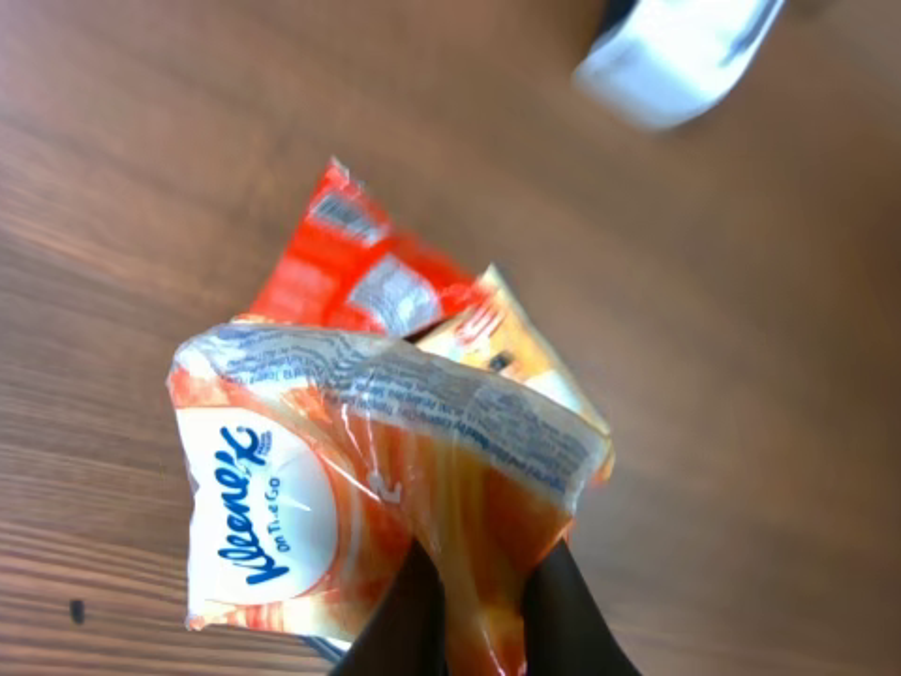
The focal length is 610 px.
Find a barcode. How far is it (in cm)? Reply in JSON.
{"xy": [336, 213], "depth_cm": 32.8}
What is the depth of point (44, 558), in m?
0.282
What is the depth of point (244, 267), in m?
0.309
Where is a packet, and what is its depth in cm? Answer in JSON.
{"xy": [359, 280], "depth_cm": 33.6}
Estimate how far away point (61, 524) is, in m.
0.284
